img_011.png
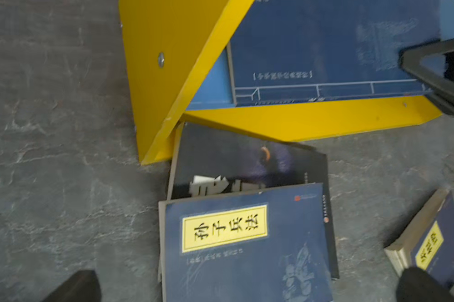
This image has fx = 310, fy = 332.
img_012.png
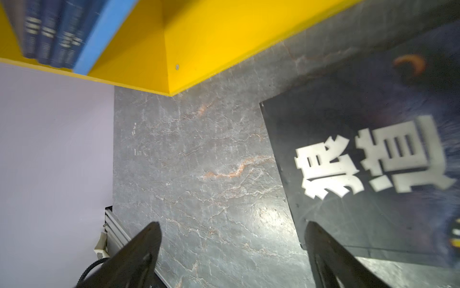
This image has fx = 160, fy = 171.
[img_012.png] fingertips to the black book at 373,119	134 mm
